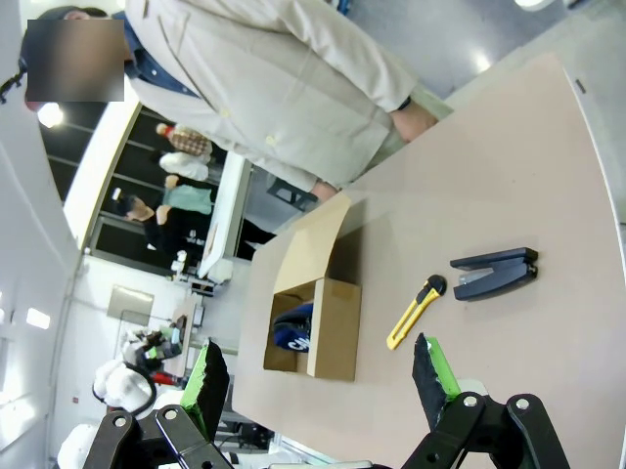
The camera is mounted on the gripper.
The box at (332, 328) sits six hundred twenty-three millimetres from the camera.
The spot at pixel (214, 414) sits one hundred thirty-two millimetres from the camera.
The spot at pixel (434, 178) sits five hundred seventy-three millimetres from the camera.
The spot at pixel (406, 439) sits four hundred sixty-seven millimetres from the camera.
The spot at pixel (214, 58) sits six hundred twenty-two millimetres from the camera.
The spot at pixel (296, 27) sits five hundred seventy-five millimetres from the camera.
The distance between the lens and the spot at pixel (557, 409) is two hundred eighty-eight millimetres.
The distance between the lens and the spot at pixel (61, 370) is four thousand three hundred seventy millimetres.
